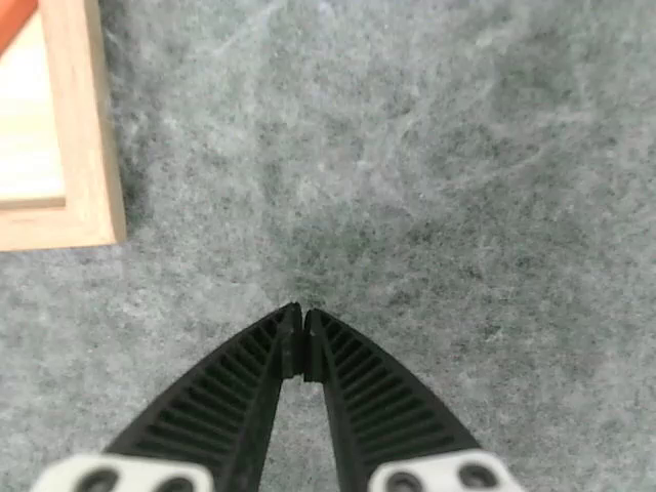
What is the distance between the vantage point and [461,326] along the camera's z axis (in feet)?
0.457

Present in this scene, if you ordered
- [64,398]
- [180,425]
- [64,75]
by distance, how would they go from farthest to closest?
1. [64,398]
2. [64,75]
3. [180,425]

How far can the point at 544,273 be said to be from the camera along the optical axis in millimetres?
139

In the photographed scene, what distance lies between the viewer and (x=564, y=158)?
13.3cm

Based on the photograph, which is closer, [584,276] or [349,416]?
[349,416]

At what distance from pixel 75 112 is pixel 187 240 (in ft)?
0.136

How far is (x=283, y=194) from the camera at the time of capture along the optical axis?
0.129 metres

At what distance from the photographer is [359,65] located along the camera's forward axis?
0.125 m

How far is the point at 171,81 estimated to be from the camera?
0.122m

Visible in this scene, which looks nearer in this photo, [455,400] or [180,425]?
[180,425]

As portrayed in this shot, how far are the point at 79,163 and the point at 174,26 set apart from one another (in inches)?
1.68

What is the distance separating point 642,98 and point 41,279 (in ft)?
0.576

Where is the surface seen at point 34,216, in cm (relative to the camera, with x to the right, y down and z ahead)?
(-7.5, -0.6, 12.1)

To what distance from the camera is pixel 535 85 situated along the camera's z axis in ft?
0.424

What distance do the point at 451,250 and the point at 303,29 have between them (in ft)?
0.240

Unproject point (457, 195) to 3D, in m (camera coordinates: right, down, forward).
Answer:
(0.038, -0.013, 0.133)

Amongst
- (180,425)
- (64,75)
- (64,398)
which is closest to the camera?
(180,425)

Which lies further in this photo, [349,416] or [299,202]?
[299,202]

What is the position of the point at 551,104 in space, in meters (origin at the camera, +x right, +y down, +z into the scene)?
(0.064, -0.038, 0.130)

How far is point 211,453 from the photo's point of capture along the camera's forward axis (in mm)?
80

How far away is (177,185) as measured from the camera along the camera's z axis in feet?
0.415

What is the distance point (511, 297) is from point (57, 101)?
13.4 cm

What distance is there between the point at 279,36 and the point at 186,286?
2.84 inches
